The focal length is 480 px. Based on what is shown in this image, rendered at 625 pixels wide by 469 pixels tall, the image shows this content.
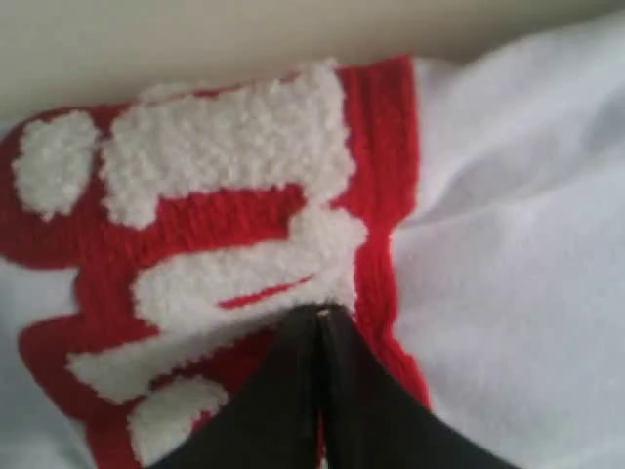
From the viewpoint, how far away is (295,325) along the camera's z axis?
103mm

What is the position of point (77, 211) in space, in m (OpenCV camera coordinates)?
(-0.049, 0.000, 0.102)

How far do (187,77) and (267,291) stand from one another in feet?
0.17

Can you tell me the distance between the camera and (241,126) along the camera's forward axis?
0.334ft

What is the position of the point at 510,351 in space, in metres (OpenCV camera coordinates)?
(0.051, 0.035, 0.124)

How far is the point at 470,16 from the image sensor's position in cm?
10.8

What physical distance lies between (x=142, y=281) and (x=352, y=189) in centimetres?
5.0

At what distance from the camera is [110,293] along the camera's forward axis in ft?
0.35

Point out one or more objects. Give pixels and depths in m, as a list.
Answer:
- fuzzy red-and-white lettering (225,177): 0.102 m

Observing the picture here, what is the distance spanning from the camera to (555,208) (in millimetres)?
116

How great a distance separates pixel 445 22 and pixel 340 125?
0.111 feet

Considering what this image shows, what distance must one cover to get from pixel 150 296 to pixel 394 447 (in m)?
0.07

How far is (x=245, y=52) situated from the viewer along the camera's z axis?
10.4 centimetres

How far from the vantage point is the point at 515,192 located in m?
0.11

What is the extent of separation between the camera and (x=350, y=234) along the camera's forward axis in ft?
0.35
